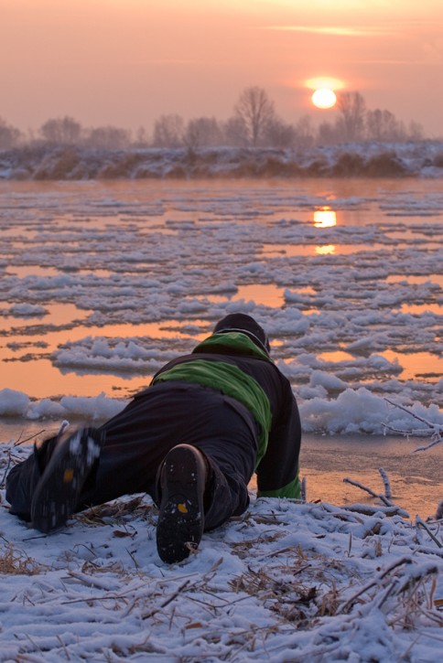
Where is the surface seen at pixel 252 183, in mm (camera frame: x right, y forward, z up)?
(1248, 38719, 6037)

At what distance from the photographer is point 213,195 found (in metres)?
28.6

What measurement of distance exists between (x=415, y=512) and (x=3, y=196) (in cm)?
2600

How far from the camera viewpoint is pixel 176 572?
2686mm

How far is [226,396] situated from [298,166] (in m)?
43.3

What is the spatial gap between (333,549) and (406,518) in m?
0.91

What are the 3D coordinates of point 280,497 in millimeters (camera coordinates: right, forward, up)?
(232, 3730, -654)

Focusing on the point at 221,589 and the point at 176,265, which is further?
the point at 176,265

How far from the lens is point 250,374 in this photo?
11.7 ft

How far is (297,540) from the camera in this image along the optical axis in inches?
120

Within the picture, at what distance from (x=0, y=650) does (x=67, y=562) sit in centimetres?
81

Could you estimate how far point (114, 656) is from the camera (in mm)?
2064

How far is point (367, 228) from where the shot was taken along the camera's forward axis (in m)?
16.8

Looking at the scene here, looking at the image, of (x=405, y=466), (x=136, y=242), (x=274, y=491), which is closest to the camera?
(x=274, y=491)

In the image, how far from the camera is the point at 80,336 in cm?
790

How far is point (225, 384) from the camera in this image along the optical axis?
336 centimetres

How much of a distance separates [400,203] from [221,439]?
68.3 feet

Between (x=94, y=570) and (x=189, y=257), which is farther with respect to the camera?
(x=189, y=257)

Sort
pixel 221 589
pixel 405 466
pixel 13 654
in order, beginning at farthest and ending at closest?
pixel 405 466, pixel 221 589, pixel 13 654

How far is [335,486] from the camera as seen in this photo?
14.8 ft

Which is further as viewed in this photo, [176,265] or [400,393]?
[176,265]

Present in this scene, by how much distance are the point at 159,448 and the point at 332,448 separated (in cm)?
204

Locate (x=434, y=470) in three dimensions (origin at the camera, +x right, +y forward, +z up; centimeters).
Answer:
(105, 470, -69)
